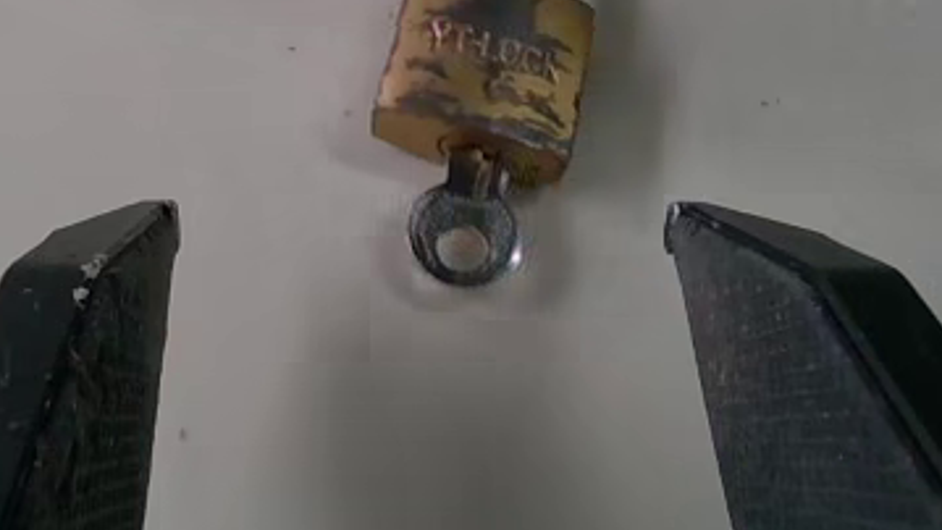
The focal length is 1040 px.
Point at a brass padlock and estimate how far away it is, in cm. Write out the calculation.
Pixel: (481, 85)
Endpoints: (389, 59), (579, 109)
Size in pixels = √((579 - 389)² + (109 - 59)²) = 196 px
Physical size ≈ 2.3 cm
Distance = focal length × physical size / size in pixels = 1040 × 2.3 / 196 = 12.2 cm
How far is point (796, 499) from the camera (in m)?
0.076
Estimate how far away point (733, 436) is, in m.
0.088
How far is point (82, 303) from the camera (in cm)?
7.4
